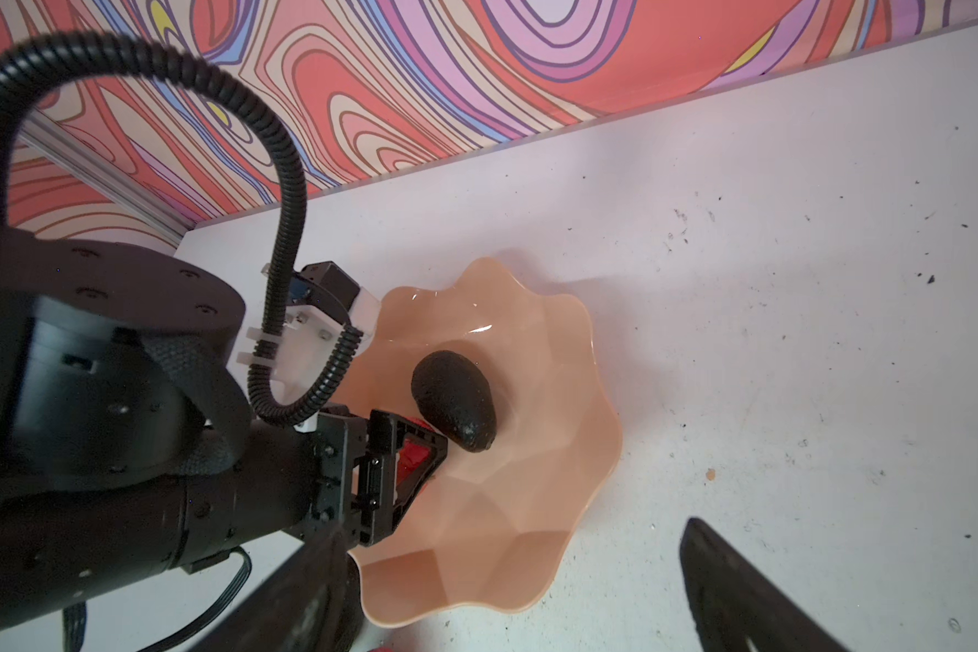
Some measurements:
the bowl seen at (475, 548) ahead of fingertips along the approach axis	11 cm
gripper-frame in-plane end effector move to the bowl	2 cm left; 16 cm down
